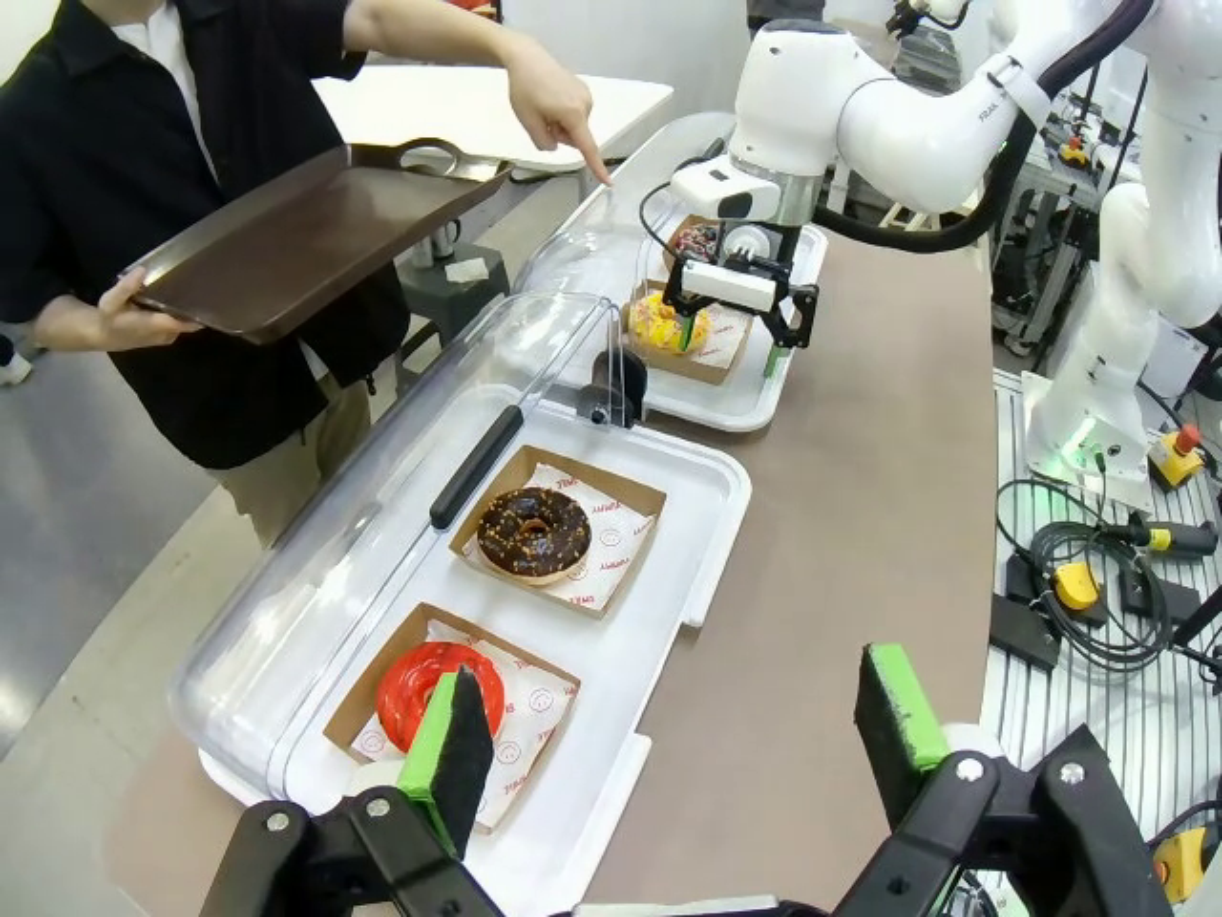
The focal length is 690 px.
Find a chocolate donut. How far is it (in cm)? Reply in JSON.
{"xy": [531, 530], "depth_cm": 56.4}
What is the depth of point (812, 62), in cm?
44.5
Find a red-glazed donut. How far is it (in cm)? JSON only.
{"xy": [405, 692], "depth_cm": 46.0}
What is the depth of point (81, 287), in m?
0.54
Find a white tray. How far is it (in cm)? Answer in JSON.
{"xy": [537, 864], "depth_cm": 40.5}
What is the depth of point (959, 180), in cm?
45.8
